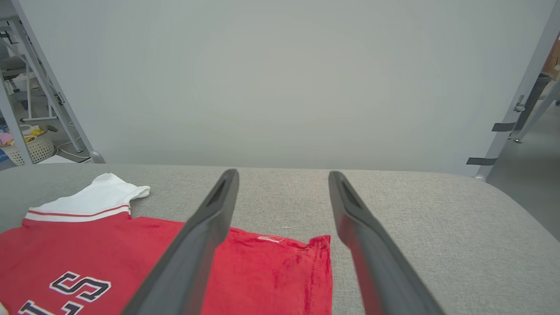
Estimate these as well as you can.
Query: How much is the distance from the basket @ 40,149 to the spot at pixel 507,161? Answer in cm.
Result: Approx. 251.6 centimetres.
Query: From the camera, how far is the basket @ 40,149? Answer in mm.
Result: Approx. 1196 millimetres.
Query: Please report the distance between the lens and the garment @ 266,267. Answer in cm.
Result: Approx. 24.4 centimetres.
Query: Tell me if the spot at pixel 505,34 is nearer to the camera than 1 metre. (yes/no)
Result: Yes.
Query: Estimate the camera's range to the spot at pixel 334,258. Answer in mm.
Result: Approx. 254 millimetres.
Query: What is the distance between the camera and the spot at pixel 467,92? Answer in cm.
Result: Approx. 48.2 centimetres.
